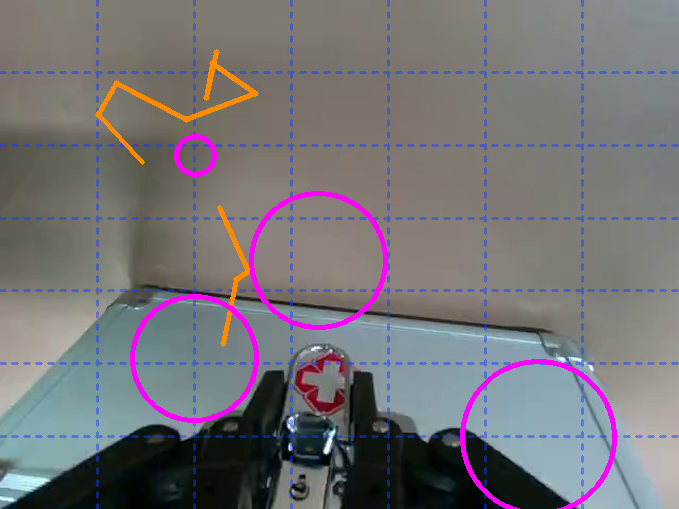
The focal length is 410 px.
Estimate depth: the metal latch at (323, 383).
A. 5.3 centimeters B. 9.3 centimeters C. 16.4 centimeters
C. 16.4 centimeters
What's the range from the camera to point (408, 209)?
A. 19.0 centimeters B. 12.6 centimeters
A. 19.0 centimeters
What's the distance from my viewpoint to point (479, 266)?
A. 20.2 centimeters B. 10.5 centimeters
A. 20.2 centimeters
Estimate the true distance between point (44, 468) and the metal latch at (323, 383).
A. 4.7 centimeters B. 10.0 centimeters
B. 10.0 centimeters
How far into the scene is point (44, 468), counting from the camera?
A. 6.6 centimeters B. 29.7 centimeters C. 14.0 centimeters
C. 14.0 centimeters
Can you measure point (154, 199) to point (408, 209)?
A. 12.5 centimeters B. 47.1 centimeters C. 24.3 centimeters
A. 12.5 centimeters
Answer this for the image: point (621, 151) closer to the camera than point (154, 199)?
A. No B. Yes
B. Yes
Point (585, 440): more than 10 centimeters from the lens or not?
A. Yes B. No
A. Yes
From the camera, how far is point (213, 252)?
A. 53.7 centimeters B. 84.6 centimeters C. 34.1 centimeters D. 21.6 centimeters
D. 21.6 centimeters
